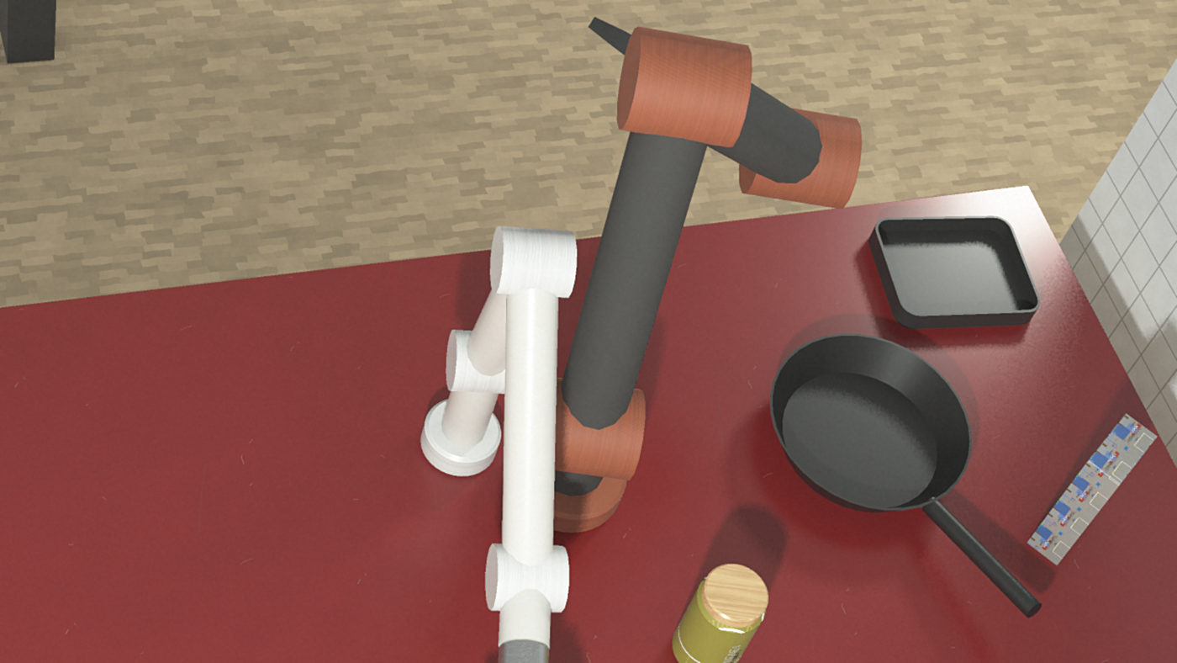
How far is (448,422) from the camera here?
2.30 meters

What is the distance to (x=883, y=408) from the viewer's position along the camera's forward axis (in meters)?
2.52

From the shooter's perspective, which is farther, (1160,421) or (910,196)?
(910,196)

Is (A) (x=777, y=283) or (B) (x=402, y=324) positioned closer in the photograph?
(B) (x=402, y=324)

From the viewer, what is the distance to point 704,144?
203.2 centimetres

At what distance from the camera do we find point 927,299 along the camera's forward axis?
2633 mm

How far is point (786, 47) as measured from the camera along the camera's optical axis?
13.278 feet

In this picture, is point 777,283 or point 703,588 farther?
point 777,283

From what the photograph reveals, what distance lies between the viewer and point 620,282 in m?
2.11

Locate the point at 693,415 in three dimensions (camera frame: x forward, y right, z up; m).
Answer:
(2.455, 0.119, -0.095)

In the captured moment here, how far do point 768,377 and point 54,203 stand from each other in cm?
145.3

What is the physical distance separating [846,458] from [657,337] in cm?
25.8

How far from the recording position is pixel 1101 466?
2.32m

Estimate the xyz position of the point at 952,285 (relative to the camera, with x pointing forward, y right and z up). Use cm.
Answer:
(265.5, 44.8, 5.6)

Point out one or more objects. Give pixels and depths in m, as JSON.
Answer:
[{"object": "box", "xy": [1091, 489], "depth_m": 2.338}, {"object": "jar", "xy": [721, 616], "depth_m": 2.160}]

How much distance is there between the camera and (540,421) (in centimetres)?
203.2

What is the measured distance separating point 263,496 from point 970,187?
6.605 feet

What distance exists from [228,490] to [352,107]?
156.1cm
